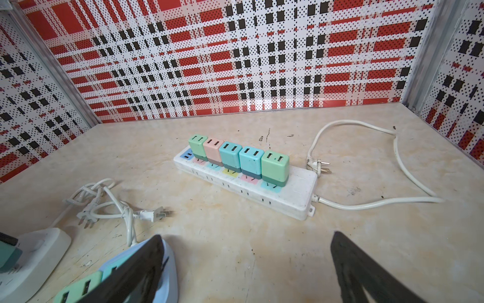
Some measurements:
Not the length, the width: how wide is the mint green plug near (x=274, y=161)?
about 43 millimeters
